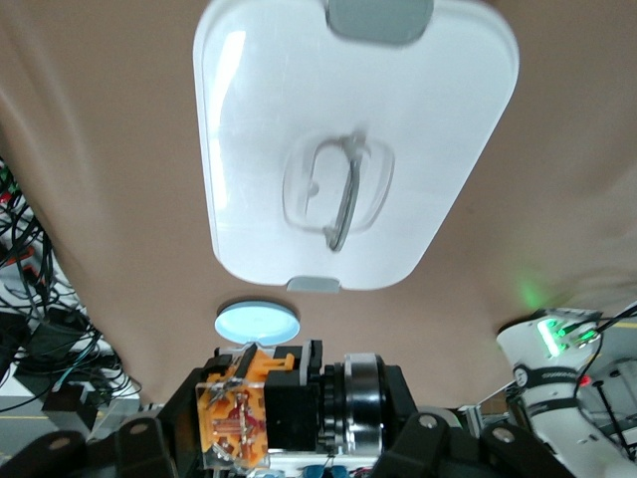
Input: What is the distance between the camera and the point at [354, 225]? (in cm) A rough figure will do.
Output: 40 cm
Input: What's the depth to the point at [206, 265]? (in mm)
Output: 699 mm
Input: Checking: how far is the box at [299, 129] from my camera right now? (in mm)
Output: 309 mm
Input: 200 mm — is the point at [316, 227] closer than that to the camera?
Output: no
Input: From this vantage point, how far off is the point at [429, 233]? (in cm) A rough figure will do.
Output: 41 cm
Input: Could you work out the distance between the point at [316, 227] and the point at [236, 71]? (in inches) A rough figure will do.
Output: 7 in
